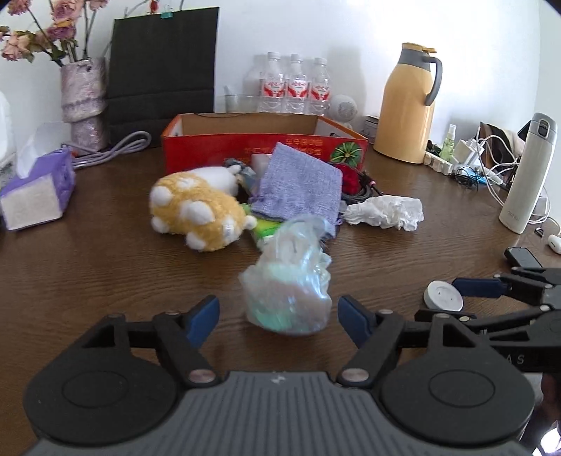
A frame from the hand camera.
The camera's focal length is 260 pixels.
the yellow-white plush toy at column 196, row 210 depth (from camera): 204 millimetres.
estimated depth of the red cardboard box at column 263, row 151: 366 millimetres.
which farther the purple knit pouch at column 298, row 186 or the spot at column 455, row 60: The spot at column 455, row 60.
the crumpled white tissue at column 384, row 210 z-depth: 284 millimetres.
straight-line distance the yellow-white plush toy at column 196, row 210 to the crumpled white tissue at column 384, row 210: 204 millimetres.
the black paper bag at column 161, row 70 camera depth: 433 millimetres.
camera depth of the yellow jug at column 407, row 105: 506 millimetres.
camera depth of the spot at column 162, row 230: 239 millimetres.
